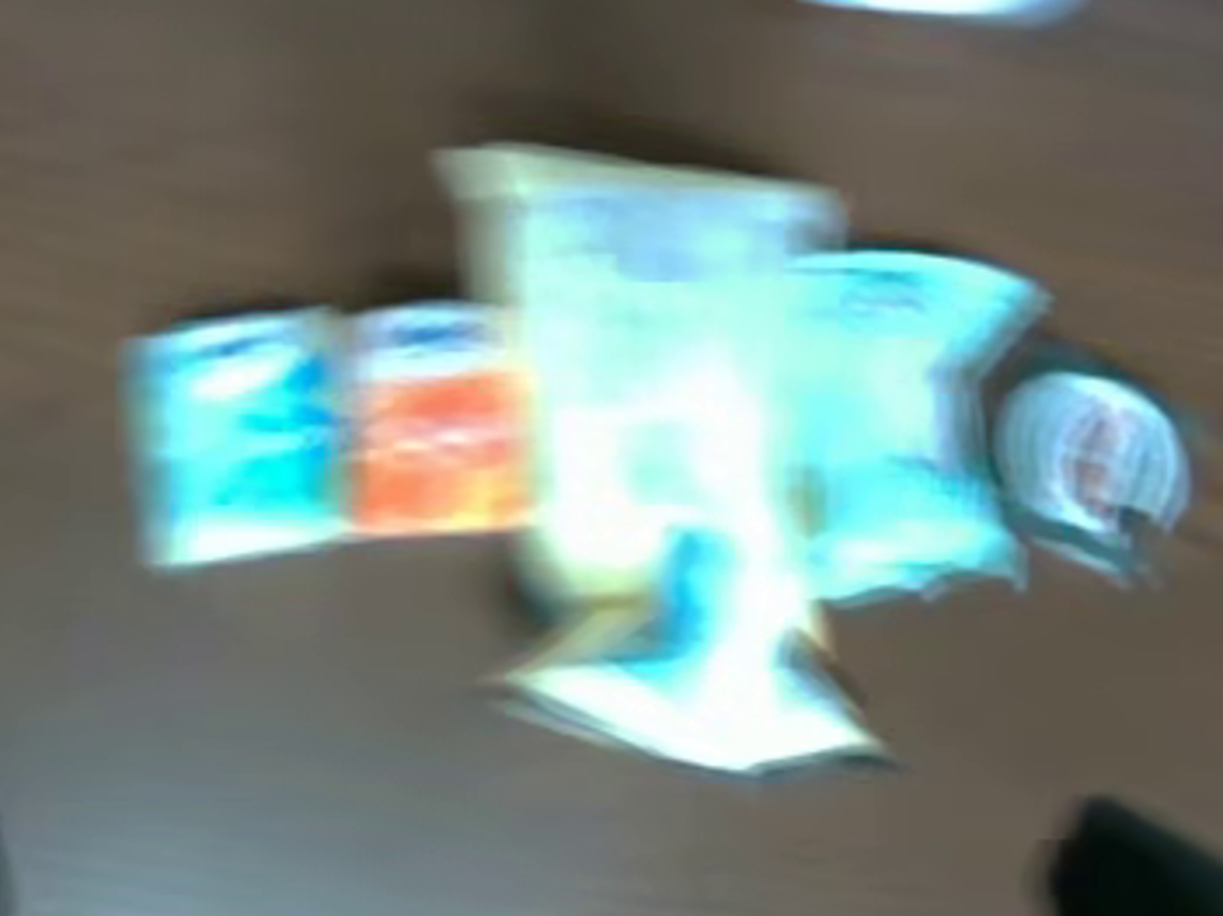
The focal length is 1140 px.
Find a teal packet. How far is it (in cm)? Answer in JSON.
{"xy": [231, 377], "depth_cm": 35.0}
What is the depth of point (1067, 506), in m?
0.395
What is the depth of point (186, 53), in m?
0.392
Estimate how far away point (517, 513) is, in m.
0.367
